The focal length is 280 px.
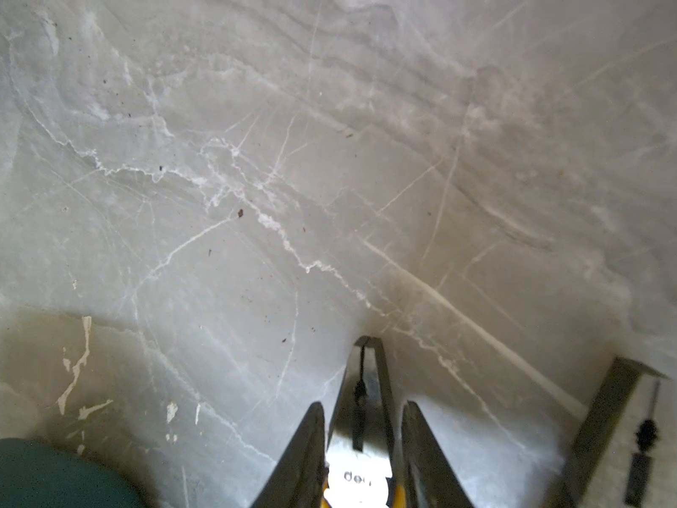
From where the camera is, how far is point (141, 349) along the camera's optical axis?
14.9cm

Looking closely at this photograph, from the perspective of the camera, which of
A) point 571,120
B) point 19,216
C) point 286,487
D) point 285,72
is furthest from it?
point 19,216

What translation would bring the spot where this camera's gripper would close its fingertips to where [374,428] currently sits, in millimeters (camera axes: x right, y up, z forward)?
(5, -2, -3)

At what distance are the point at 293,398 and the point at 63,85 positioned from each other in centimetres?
19.5

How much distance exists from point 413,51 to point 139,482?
0.736 ft

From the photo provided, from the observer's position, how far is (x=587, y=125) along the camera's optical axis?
8.4 cm

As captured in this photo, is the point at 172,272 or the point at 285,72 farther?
the point at 172,272

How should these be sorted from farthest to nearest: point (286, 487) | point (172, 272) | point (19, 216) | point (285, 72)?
point (19, 216) → point (172, 272) → point (285, 72) → point (286, 487)

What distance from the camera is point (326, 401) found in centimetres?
11.6

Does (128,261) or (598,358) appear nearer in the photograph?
(598,358)

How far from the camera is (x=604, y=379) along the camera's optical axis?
0.271 feet

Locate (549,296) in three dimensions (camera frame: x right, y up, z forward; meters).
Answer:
(0.068, -0.013, 0.088)

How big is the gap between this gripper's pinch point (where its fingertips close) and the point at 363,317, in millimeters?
32

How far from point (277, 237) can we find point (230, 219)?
25 mm

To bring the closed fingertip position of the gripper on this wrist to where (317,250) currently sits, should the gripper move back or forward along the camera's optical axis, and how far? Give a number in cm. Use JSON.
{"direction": "forward", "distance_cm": 2.1}

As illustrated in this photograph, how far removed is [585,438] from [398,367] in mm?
59

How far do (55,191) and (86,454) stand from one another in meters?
0.14

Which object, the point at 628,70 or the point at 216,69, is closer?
the point at 628,70

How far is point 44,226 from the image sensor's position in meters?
0.17

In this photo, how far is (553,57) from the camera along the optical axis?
0.09 metres

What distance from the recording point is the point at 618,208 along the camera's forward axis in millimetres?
82

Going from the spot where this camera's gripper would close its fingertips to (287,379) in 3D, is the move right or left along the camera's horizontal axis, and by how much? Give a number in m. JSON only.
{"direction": "left", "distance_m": 0.028}

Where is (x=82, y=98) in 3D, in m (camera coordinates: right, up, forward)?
(-0.133, 0.076, 0.159)

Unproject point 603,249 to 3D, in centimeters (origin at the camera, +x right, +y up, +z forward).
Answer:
(8.2, 0.1, 8.3)

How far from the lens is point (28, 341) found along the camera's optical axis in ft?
0.59

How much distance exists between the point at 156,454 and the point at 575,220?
0.20 m

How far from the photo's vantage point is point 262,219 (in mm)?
124
